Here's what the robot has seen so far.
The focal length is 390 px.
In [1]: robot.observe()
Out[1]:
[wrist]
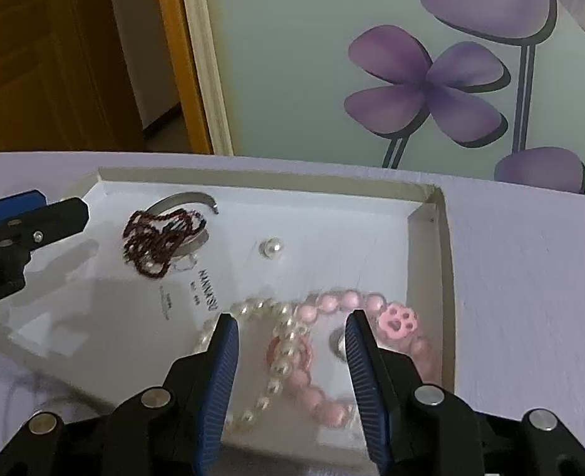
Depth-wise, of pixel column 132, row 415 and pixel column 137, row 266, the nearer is pixel column 132, row 415.
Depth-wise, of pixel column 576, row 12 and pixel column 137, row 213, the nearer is pixel column 137, row 213.
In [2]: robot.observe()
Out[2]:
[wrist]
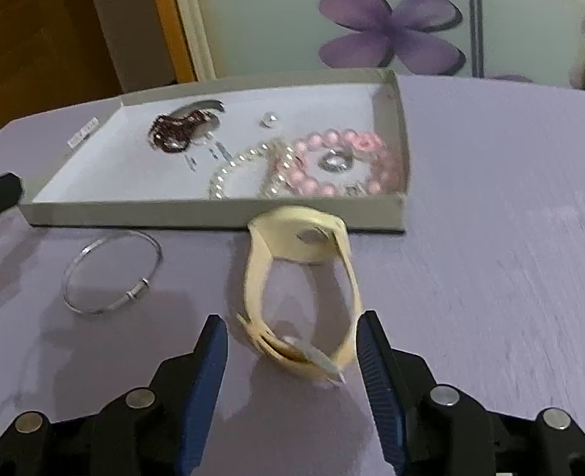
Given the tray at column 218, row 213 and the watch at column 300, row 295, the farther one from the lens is the tray.
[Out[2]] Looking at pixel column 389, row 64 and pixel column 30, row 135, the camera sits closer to pixel column 30, row 135.
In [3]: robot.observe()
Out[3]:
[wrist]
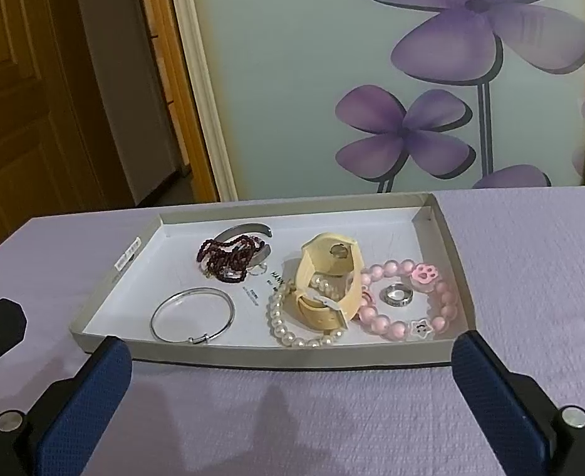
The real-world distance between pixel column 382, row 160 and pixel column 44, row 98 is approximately 1.419 m.
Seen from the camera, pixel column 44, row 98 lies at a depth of 1.312 m.
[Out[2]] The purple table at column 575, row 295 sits 0.161 m from the camera.
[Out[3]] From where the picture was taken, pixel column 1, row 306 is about 0.116 m away.
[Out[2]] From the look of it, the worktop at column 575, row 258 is 0.177 m from the camera.
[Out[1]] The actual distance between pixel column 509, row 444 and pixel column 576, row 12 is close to 0.636 m.
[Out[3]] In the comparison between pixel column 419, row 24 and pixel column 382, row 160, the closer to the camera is pixel column 419, row 24.
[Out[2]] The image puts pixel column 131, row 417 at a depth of 0.070 m.
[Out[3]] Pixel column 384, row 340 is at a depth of 0.246 m.
